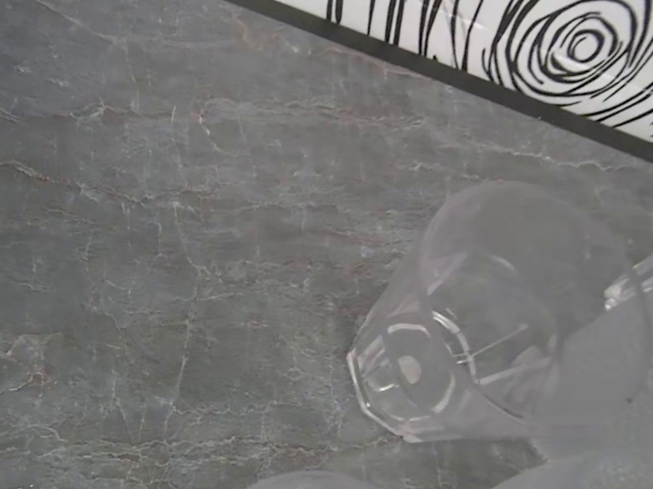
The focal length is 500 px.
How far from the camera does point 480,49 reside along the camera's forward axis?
1.264 ft

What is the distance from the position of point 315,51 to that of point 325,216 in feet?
0.35

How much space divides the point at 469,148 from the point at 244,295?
16.8 centimetres

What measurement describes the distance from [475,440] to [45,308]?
0.699 feet

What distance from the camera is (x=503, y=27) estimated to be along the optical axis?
1.231 ft

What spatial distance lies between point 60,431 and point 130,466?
0.03 m

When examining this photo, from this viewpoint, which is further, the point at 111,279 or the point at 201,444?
the point at 111,279

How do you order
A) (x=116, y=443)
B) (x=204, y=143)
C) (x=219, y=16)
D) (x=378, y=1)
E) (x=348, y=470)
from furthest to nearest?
1. (x=378, y=1)
2. (x=219, y=16)
3. (x=204, y=143)
4. (x=348, y=470)
5. (x=116, y=443)

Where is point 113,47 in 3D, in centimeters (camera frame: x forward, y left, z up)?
(28.7, 12.2, 10.3)

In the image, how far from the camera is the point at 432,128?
0.33 metres

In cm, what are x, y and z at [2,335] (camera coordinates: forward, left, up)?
(19.9, 14.4, -3.7)

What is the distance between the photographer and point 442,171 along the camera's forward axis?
31.8cm

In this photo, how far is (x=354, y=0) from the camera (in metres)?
0.37

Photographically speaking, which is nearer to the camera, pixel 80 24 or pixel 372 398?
pixel 372 398

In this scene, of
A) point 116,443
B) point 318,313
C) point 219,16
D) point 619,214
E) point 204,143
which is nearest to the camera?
point 116,443

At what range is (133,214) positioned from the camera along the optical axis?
0.804 ft

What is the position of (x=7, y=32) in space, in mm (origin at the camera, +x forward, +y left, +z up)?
(269, 176, 109)

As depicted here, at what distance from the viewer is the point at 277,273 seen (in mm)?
256

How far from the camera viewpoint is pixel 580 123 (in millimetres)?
402

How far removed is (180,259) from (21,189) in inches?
3.36

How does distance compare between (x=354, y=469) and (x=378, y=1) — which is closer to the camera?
(x=354, y=469)

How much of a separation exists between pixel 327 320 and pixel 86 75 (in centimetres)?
18.1

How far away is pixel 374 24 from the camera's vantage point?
0.38 metres
